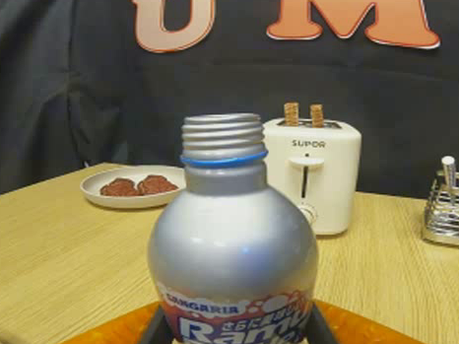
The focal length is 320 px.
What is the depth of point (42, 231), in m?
0.399
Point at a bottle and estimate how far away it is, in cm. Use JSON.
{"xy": [232, 248], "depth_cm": 9.7}
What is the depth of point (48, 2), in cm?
60.3
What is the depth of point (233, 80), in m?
0.658
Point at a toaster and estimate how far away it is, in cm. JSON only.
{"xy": [315, 152], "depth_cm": 37.7}
